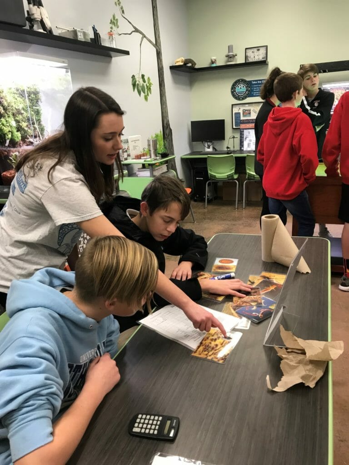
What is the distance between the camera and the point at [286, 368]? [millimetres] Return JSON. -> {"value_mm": 1242}
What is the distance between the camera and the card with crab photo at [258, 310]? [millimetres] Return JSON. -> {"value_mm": 1525}
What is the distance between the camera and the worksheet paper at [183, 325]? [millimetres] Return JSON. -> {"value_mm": 1479}
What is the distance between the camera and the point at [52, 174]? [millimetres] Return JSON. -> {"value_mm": 1428}
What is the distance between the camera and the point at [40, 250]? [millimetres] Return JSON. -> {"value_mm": 1556}
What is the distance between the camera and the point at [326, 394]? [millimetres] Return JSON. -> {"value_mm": 1172}
